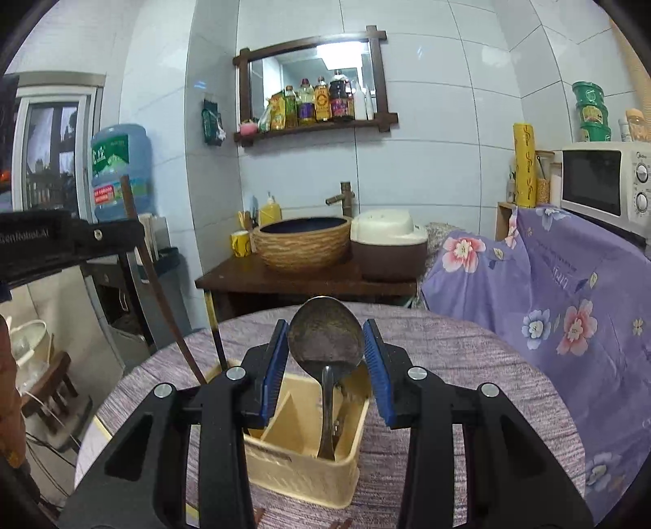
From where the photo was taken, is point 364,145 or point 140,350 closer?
point 140,350

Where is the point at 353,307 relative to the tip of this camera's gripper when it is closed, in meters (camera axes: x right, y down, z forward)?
(0.065, 0.071, 0.464)

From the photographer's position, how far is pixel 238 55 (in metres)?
0.926

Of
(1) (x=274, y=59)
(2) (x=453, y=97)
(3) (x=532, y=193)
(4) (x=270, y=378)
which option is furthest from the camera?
(1) (x=274, y=59)

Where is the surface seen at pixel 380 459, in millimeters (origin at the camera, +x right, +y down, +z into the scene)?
(66, 238, 230)

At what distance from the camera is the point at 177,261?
0.863 meters

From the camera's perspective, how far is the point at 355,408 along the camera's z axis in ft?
0.547

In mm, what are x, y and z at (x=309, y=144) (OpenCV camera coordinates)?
(-76, -552, 1075)

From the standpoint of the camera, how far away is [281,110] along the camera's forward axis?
95.7 centimetres

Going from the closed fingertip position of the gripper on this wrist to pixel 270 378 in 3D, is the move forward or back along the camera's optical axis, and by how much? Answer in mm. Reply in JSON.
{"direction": "back", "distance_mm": 51}

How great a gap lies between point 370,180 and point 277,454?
3.620ft

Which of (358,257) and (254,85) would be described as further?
(254,85)

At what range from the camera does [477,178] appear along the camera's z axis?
3.196ft

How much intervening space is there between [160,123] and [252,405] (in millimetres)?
1137

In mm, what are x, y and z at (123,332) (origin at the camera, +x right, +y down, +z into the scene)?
(-873, 300, 781)

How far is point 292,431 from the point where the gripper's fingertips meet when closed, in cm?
15.5

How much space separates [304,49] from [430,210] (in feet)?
3.341

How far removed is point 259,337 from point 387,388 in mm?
473

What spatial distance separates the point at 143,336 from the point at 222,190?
72.8 cm

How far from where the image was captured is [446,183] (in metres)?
1.018

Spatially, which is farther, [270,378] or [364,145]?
[364,145]

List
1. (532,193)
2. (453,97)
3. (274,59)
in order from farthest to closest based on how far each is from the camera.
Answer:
(274,59) → (453,97) → (532,193)

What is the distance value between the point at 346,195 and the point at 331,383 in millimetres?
992

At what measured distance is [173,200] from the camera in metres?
0.849

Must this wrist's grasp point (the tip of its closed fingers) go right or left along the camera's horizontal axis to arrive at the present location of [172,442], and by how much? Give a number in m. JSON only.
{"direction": "left", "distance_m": 0.044}

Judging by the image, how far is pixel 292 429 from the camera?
205 mm

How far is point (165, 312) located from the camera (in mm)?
149
